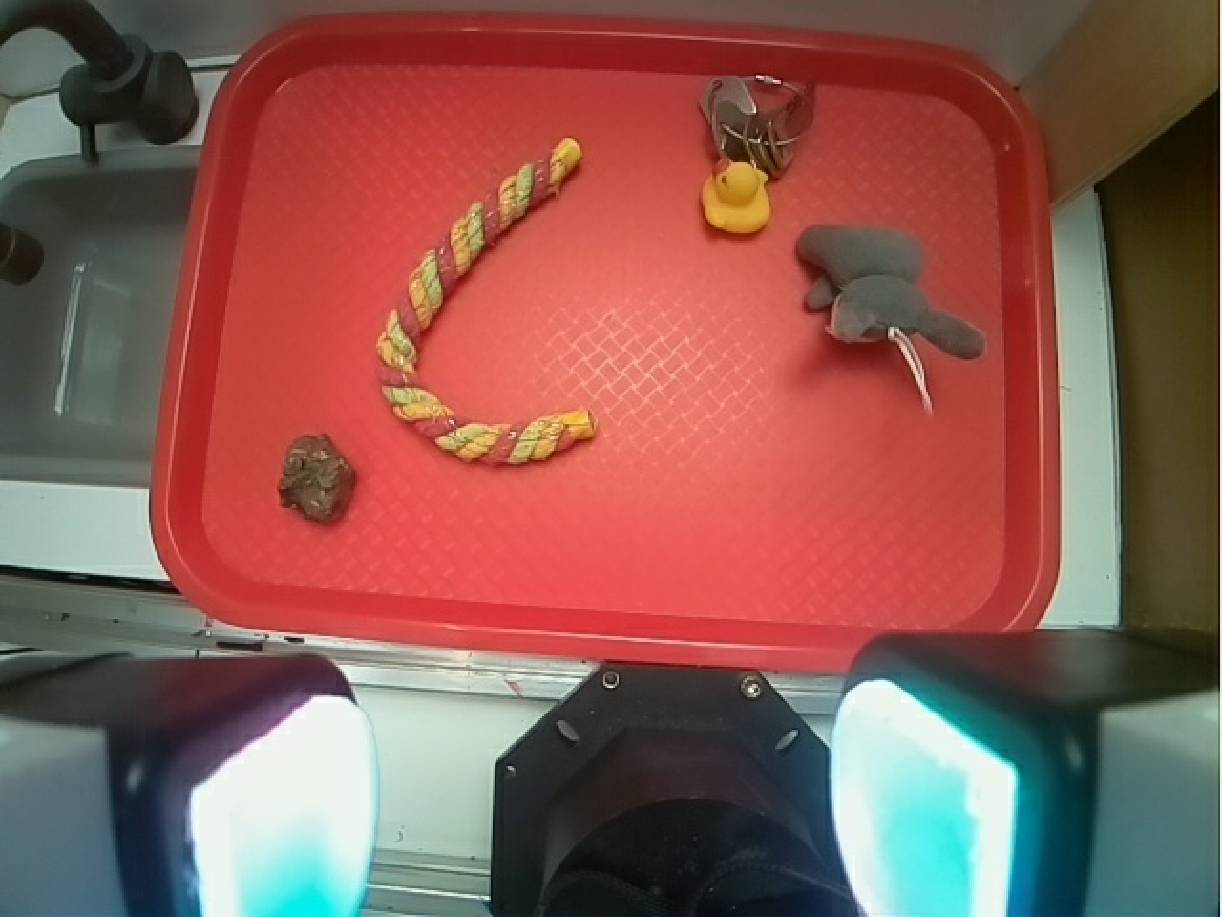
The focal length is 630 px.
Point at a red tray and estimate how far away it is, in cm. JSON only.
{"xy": [632, 574], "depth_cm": 29.3}
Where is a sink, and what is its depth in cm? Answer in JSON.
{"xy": [77, 327], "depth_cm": 31.8}
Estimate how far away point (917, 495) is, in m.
0.292
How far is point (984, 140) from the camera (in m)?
0.309
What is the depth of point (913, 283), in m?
0.285
